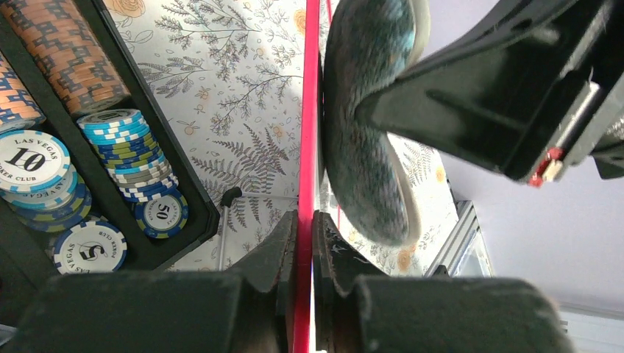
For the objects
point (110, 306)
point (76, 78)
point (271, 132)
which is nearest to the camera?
point (110, 306)

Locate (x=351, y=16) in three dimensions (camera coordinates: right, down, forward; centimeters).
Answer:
(1.6, -7.1, 13.7)

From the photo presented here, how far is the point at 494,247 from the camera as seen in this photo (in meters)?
0.79

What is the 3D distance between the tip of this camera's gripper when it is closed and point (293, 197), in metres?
0.24

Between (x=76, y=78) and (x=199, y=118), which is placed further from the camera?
(x=199, y=118)

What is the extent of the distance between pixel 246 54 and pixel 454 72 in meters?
0.28

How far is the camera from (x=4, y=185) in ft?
0.58

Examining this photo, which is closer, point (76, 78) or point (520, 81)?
point (520, 81)

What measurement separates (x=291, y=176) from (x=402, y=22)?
0.28 m

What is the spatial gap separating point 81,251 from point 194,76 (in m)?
0.19

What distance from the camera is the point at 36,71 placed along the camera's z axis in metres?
0.19

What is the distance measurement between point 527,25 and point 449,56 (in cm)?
3.3

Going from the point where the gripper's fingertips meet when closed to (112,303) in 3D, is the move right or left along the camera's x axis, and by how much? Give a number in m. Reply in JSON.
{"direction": "left", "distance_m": 0.018}

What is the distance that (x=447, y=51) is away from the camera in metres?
0.15

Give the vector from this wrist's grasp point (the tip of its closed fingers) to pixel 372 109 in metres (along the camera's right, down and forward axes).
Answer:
(0.029, -0.051, -0.003)

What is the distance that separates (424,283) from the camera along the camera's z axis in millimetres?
33

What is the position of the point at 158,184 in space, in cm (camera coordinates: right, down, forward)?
(-11.0, 0.4, 22.4)

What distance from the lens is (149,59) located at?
0.29m

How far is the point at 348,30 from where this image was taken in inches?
5.47

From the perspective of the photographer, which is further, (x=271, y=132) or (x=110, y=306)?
(x=271, y=132)

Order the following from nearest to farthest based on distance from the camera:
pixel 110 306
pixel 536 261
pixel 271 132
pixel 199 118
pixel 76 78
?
pixel 110 306, pixel 76 78, pixel 199 118, pixel 271 132, pixel 536 261

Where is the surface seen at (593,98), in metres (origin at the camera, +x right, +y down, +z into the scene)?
(0.119, -0.035, 0.133)

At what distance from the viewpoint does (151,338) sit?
0.097ft

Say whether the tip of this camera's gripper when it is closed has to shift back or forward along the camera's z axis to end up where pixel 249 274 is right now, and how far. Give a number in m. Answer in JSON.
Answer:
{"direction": "back", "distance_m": 0.075}

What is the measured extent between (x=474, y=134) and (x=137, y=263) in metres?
0.23

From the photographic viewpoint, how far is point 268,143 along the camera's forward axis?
371mm

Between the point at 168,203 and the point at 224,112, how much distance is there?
5.11 inches
